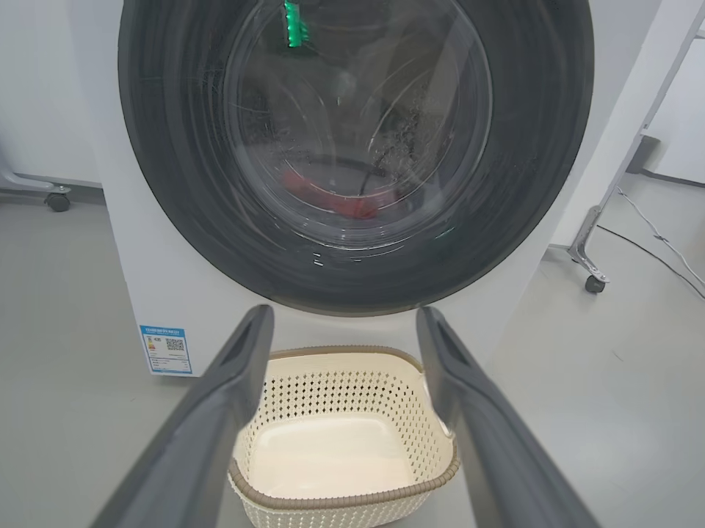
depth at the spot at <432, 424> (cm)	48.0
extra depth of the spot at <153, 413> over the door seen at <175, 182> (cm)	16.3
viewer distance to the spot at <213, 142> (cm)	38.6
depth at the spot at <4, 257> (cm)	79.1
depth of the spot at <299, 320> (cm)	52.5
further back: the spot at <536, 53> or the spot at <133, 419>	spot at <133, 419>
d(the spot at <536, 53>, the door seen at <175, 182>) (cm)	38.5
